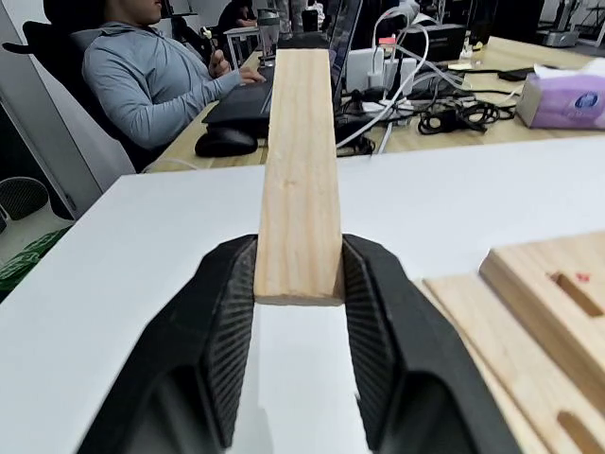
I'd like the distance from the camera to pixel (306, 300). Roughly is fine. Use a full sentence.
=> The distance from the camera to pixel (306, 300) is 9 centimetres.
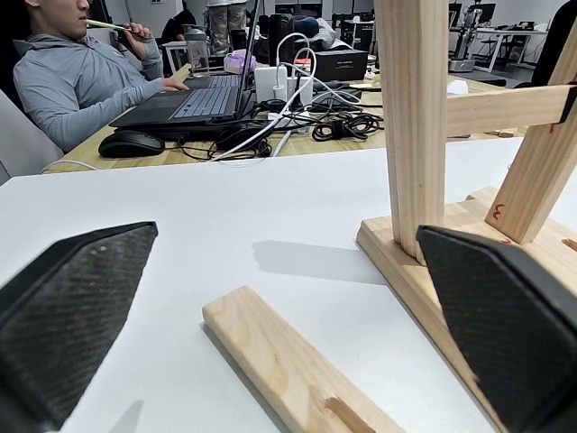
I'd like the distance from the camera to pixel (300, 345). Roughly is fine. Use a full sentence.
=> The distance from the camera to pixel (300, 345) is 17 centimetres.
